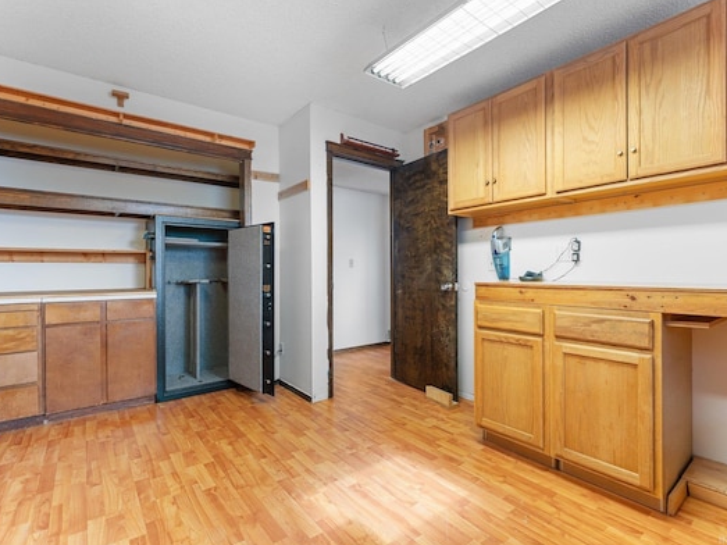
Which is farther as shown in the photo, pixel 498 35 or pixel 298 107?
pixel 298 107

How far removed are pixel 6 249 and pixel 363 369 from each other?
134 inches

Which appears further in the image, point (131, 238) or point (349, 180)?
point (349, 180)

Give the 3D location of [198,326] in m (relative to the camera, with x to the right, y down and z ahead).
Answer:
(-1.61, 0.52, 3.42)

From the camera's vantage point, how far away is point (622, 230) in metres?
2.28

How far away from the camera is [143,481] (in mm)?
1885

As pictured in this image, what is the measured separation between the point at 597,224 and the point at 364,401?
2.26 m

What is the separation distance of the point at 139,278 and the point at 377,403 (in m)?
2.52

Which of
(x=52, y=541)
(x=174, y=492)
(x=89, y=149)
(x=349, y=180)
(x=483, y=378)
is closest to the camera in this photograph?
(x=52, y=541)

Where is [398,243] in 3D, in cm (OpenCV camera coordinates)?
(36, -30, 377)

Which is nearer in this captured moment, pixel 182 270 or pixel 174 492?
pixel 174 492

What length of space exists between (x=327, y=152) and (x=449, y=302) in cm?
177

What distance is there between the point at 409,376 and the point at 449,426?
3.20 ft

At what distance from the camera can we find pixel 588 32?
2.20 meters

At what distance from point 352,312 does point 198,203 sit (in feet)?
8.49

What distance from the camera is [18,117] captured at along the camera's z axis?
8.34ft

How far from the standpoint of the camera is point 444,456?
2179mm

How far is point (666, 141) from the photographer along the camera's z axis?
1850 mm

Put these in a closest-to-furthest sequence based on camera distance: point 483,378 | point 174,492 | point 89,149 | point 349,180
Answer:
1. point 174,492
2. point 483,378
3. point 89,149
4. point 349,180

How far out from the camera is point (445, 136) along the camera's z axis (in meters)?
3.39

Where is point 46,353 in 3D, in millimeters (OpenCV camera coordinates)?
(-2327, 599, 2571)

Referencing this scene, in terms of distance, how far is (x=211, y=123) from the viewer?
339cm

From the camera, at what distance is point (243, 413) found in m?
2.83
